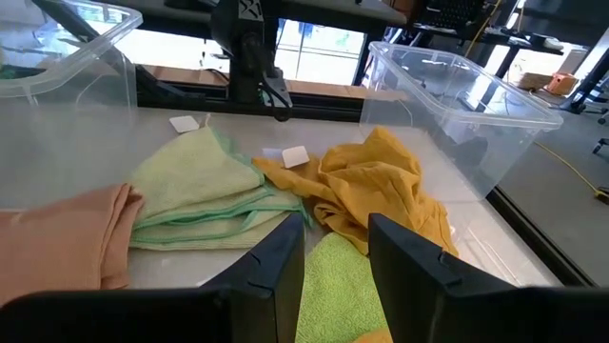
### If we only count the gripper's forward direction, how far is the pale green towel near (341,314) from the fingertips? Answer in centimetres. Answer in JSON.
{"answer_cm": 11}

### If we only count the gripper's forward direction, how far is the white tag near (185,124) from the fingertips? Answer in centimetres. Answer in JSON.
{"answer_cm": 38}

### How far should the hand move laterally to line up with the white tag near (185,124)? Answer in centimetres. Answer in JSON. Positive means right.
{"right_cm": -21}

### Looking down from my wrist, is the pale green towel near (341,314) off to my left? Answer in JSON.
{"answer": false}

